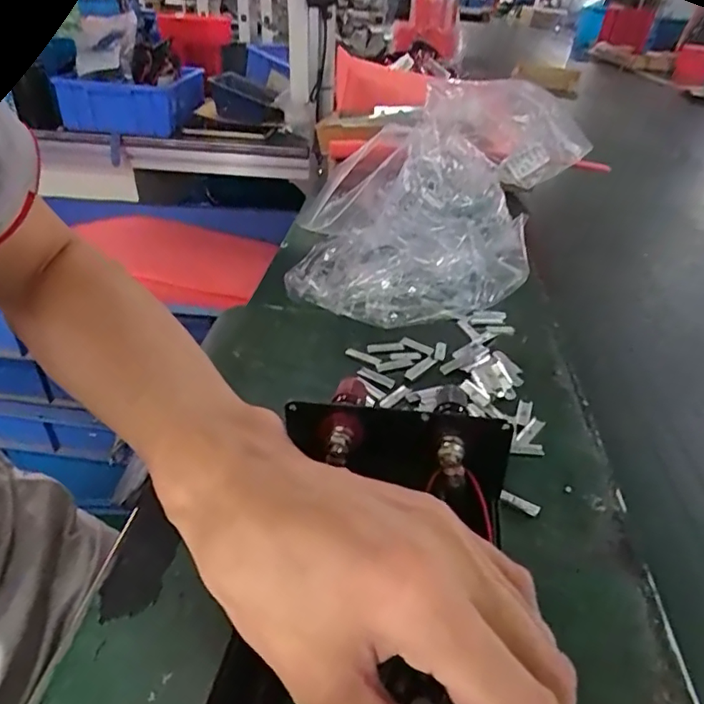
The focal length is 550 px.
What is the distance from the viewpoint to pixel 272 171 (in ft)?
3.143

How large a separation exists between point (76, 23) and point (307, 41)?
539 millimetres

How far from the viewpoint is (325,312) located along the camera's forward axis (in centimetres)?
48.7

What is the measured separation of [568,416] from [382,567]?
0.288 meters

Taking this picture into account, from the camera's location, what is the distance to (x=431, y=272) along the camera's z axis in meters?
0.508

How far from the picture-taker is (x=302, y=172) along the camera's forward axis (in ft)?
3.141

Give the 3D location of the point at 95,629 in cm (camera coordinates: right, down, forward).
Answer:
(-11.9, 12.9, 25.5)

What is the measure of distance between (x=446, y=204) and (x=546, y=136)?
0.121 metres

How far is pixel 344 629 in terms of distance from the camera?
15.3 centimetres

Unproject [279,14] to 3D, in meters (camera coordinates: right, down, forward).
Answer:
(-0.233, -1.083, 1.761)

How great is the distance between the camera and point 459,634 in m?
0.142

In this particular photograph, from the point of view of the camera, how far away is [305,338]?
0.503 m

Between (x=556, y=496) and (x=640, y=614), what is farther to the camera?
(x=556, y=496)

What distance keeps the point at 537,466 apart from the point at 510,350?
13.3 cm

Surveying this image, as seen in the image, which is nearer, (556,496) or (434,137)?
(556,496)

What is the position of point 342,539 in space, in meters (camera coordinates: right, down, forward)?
(-0.003, 0.053, 0.156)

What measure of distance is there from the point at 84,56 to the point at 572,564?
1.060 meters

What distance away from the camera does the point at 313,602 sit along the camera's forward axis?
0.156 metres

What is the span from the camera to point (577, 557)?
0.964ft

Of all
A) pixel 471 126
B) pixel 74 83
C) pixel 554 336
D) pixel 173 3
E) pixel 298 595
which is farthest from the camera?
pixel 173 3

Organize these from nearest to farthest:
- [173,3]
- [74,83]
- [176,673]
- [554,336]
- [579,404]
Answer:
1. [176,673]
2. [579,404]
3. [554,336]
4. [74,83]
5. [173,3]

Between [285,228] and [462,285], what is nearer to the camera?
[462,285]

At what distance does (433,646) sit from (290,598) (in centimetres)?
4.4
